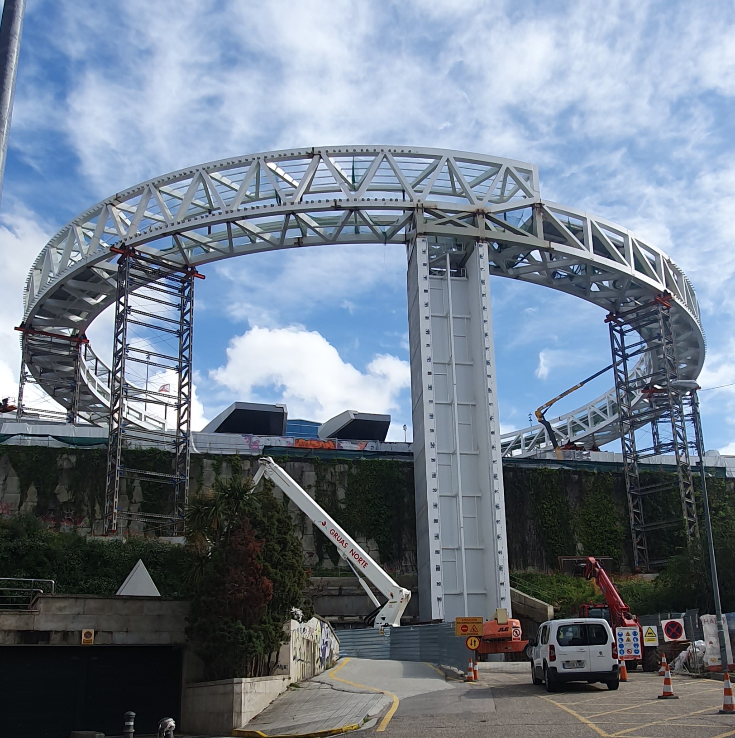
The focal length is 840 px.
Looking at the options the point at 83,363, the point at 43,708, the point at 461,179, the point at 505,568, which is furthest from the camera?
the point at 83,363

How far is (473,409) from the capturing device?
4544cm

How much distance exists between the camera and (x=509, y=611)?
40.8 metres

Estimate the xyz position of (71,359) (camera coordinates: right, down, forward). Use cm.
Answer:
(-2160, -69, 6106)

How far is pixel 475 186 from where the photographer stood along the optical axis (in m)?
51.4

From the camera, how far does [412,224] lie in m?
48.3

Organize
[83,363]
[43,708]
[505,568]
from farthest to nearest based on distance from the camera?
1. [83,363]
2. [505,568]
3. [43,708]

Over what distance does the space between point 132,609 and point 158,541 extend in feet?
50.3

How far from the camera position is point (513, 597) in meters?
42.6

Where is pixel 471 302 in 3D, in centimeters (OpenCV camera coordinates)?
(588, -374, 4738)

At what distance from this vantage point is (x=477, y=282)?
4691 centimetres

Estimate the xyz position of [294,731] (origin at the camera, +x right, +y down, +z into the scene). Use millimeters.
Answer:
(-1516, 7563, 17469)

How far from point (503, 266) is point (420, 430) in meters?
12.6

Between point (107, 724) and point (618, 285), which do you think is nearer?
point (107, 724)

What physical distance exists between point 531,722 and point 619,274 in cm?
3999

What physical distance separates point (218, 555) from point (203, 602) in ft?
4.38

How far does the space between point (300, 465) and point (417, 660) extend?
19.3 m

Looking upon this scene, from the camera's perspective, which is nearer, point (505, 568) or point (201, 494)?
point (201, 494)

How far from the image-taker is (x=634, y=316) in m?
55.3

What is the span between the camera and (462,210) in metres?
48.2

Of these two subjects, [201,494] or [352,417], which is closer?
[201,494]

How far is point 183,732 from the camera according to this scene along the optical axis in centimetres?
2236

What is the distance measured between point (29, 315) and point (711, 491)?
1815 inches
